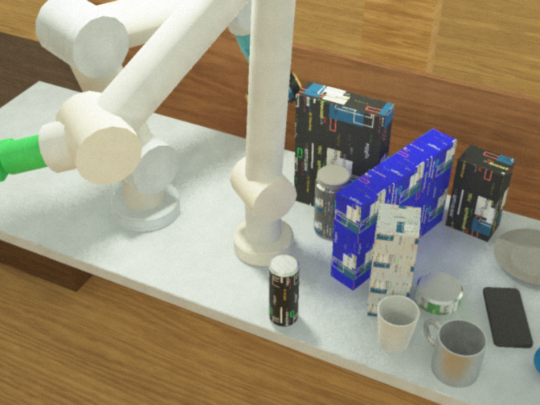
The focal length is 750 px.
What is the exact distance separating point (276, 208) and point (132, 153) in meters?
0.431

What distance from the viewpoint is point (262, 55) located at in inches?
47.88

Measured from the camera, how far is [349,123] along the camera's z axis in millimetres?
1436

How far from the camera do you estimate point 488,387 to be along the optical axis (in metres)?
1.243

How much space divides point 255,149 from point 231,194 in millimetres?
330

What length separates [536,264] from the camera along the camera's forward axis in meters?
1.463

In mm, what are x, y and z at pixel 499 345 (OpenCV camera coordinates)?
(400, 250, 1306)

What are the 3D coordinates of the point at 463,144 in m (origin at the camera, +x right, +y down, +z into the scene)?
(0.455, -0.137, 1.763)

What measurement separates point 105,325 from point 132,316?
9.0 cm

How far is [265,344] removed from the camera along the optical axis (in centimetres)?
233.3

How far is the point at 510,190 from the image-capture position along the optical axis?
177.8 cm

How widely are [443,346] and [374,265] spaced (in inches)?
7.02

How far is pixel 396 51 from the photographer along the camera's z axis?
2.697m

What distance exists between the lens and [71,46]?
3.999 ft

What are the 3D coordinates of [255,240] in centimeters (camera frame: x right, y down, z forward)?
(-2.7, 7.4, 146.1)

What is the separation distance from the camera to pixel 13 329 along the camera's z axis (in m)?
2.387

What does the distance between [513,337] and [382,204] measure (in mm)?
333
